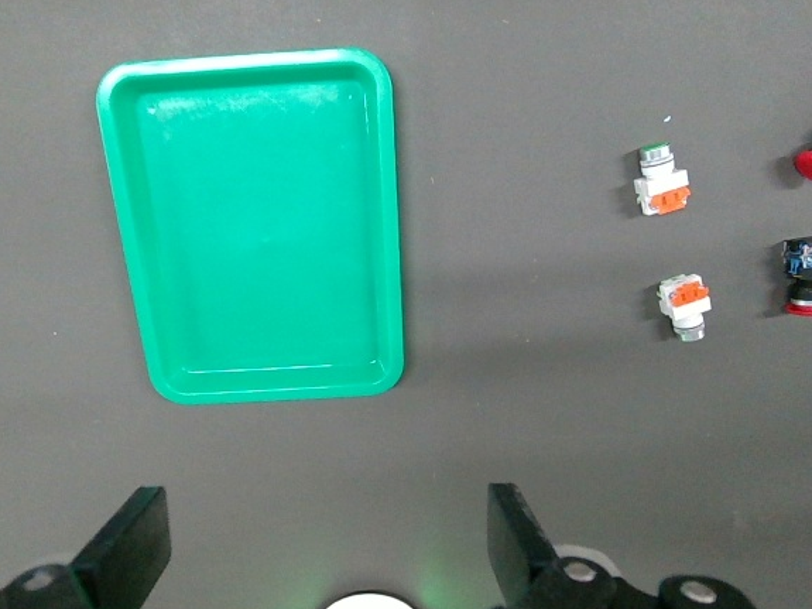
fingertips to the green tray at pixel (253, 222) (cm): 42
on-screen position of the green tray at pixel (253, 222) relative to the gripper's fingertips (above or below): above
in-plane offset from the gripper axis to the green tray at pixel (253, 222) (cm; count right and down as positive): [-10, -12]
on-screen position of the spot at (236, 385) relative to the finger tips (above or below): above
